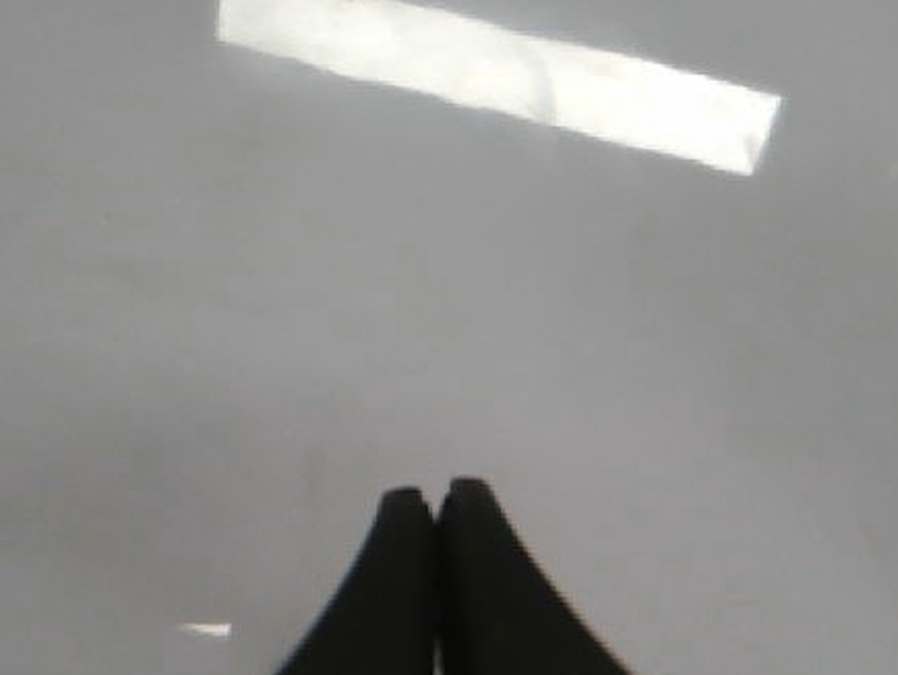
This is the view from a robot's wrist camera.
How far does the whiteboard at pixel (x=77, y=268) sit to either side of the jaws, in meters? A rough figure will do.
From here, 0.07 meters to the left.
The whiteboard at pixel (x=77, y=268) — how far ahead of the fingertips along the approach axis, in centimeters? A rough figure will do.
Estimated 9 centimeters.
